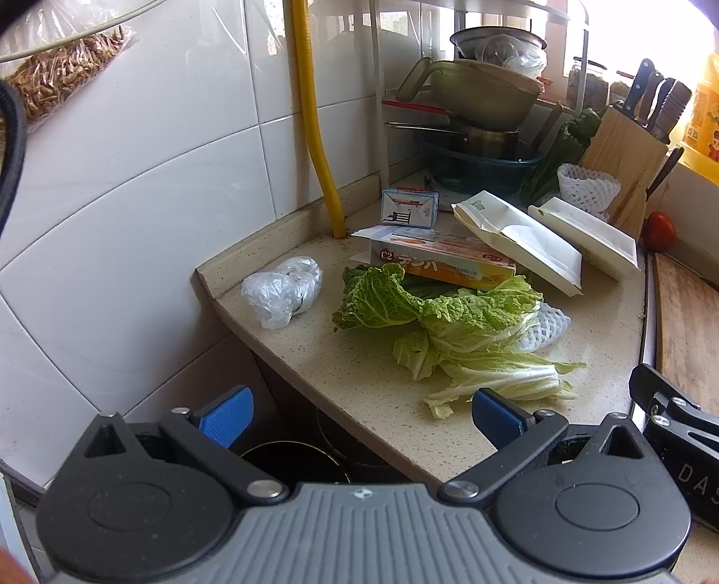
Question: What gripper opening do I need for the plastic bag at <281, 293>?
Answer: 0.050 m.

Question: Camera distance of the small carton at <425, 252>?
Answer: 0.313 m.

Question: How far off is the plastic bag at <281, 293> from whoever took this picture?
Answer: 0.303 m.

